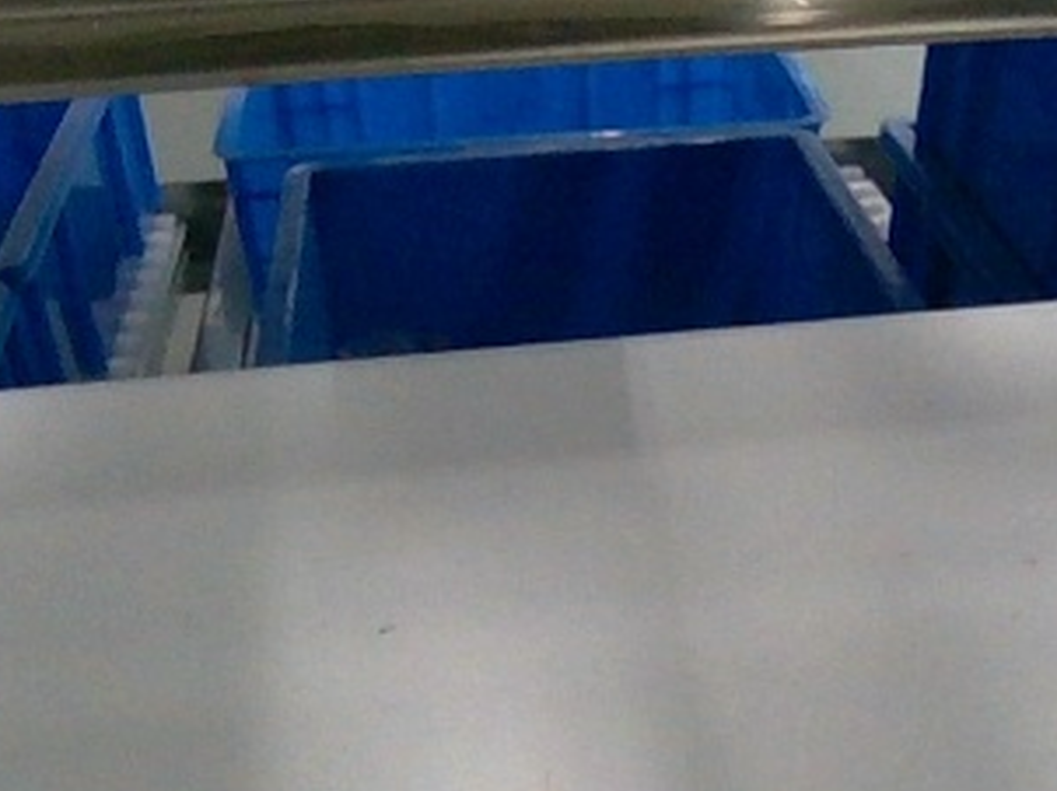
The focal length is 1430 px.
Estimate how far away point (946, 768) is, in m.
0.22
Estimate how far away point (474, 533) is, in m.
0.26
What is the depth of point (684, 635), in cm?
24.0
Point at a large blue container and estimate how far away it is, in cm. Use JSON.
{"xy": [684, 232], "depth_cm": 98.1}
